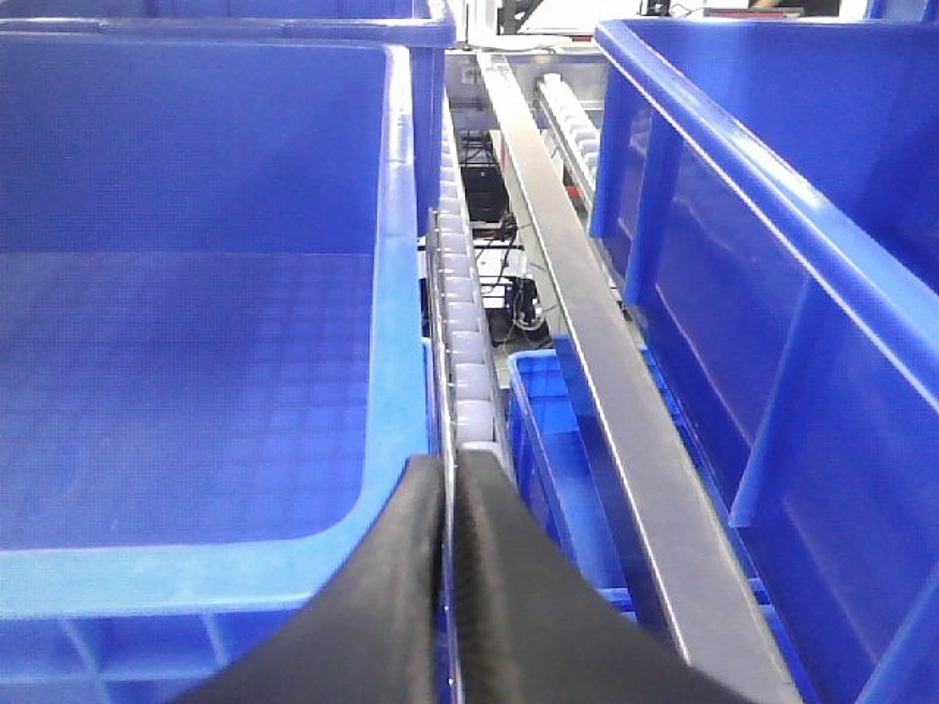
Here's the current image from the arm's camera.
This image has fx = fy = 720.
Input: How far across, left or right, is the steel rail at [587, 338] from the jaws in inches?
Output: 3.4 in right
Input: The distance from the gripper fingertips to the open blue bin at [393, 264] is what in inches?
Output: about 5.6 in
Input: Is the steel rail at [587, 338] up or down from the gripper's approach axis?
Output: down
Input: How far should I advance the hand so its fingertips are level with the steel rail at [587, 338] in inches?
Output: about 11.7 in
